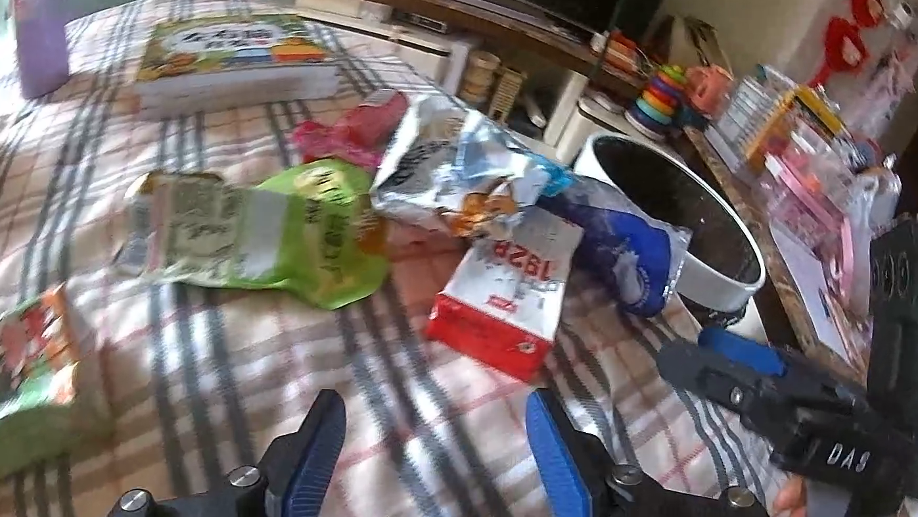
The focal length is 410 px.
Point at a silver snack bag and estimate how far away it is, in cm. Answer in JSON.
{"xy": [463, 166], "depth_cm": 15.4}
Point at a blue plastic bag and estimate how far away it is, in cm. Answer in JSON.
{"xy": [627, 245], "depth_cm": 20.0}
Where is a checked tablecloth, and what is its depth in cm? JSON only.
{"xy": [273, 390], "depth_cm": 14.3}
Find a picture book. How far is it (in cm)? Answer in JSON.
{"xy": [233, 54], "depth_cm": 25.8}
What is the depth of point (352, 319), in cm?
17.3
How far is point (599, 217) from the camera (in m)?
0.207
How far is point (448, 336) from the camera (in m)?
0.175
